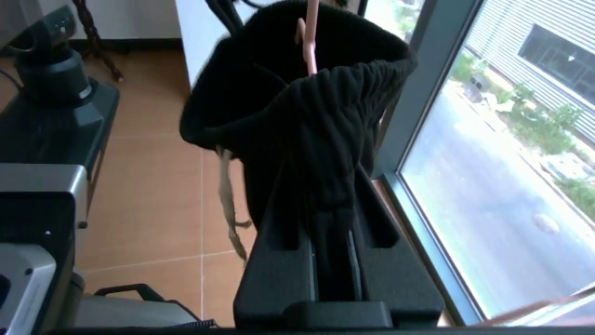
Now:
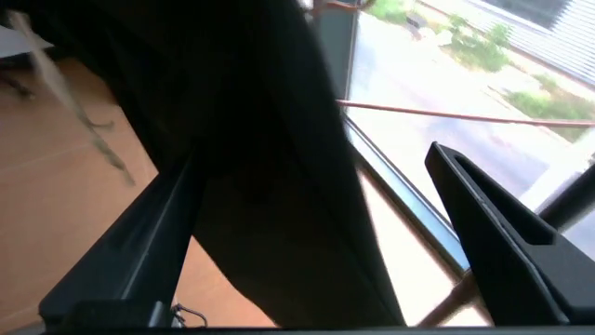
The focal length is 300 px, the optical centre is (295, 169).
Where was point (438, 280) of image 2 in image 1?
out of view
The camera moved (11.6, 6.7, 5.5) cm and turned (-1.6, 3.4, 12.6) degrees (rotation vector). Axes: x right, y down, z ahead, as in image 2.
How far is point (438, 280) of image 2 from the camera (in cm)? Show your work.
In image 1: out of view, so can't triangulate
Depth ≈ 104.1 cm
